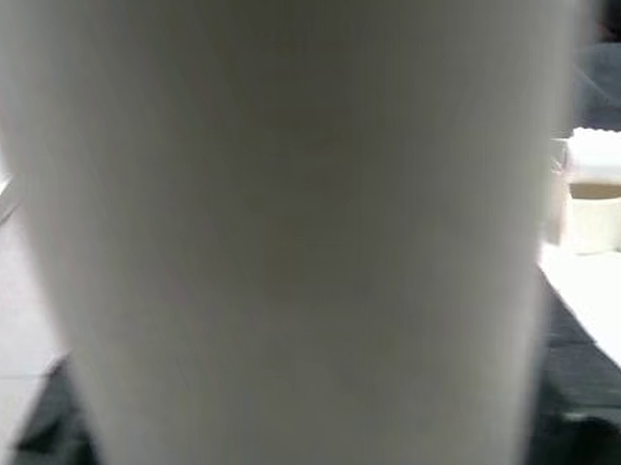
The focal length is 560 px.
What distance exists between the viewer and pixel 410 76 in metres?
0.040

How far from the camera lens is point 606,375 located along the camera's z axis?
0.067 metres

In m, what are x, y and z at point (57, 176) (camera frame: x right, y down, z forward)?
(-0.019, -0.004, 0.041)

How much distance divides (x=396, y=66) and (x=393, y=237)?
0.014 metres

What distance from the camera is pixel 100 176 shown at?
0.040 m

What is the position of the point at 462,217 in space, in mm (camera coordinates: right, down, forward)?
(12, -1, 47)

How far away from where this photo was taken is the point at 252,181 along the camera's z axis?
0.041m

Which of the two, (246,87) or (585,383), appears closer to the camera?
(246,87)

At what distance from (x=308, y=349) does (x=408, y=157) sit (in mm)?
20

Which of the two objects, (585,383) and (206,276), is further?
(585,383)

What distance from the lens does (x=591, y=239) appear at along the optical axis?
0.951 ft

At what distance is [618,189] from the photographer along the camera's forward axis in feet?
0.935

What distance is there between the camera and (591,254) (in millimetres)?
289

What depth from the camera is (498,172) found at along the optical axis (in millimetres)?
46

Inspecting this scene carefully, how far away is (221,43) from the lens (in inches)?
1.42

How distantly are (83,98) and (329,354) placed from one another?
3.1 centimetres

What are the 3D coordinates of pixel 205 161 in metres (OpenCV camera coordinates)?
(-0.008, -0.005, 0.040)

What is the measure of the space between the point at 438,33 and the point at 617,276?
280 mm
